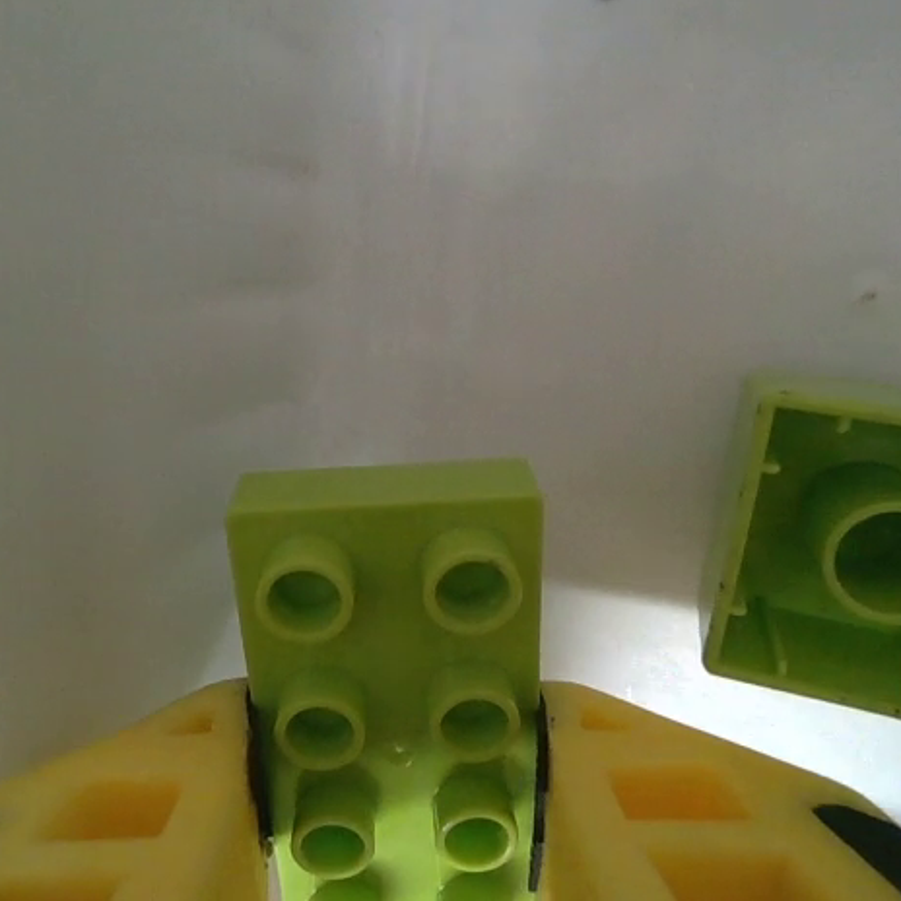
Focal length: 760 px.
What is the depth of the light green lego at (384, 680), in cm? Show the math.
Physical size ≈ 3.0 cm
Edges: (249, 680), (538, 680)
Apparent size = 538 − 249 = 289 px
Depth = focal length × physical size ÷ apparent size = 760 × 3.0 ÷ 289 = 7.9 cm
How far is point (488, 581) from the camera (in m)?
0.076
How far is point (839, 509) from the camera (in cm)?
7.7
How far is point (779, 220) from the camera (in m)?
0.092
